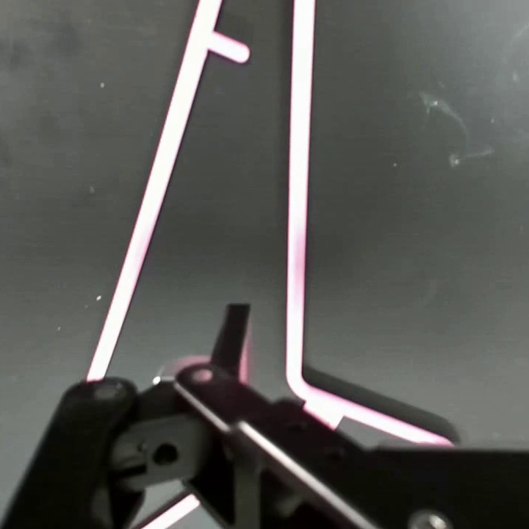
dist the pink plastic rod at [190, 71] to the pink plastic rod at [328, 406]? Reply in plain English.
The direct distance between the pink plastic rod at [190, 71] and the pink plastic rod at [328, 406] works out to 167 mm.
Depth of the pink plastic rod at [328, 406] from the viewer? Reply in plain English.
The distance from the camera to the pink plastic rod at [328, 406] comes out to 269 mm.
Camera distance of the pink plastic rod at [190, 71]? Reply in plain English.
The pink plastic rod at [190, 71] appears at a camera distance of 203 mm.
